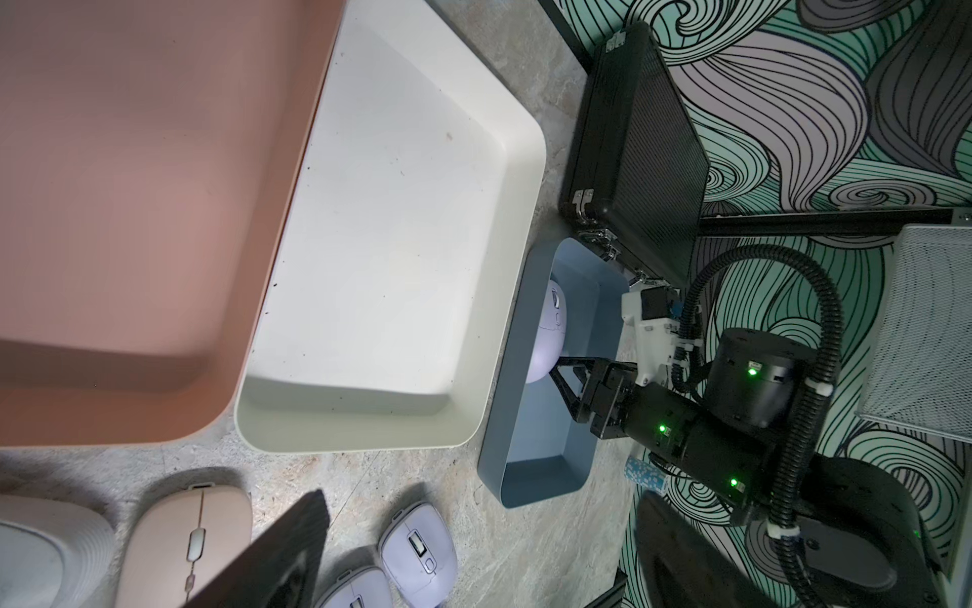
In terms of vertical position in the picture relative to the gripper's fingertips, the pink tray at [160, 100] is further up.
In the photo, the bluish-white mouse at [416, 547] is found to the left of the gripper.
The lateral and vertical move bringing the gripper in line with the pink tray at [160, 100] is 15.7 cm to the left and 9.9 cm up.
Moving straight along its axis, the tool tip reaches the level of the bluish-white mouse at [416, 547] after 10.9 cm.
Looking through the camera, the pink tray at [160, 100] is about 16.7 cm away.
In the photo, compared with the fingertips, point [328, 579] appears lower.
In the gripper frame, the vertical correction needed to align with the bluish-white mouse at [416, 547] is 20.9 cm down.
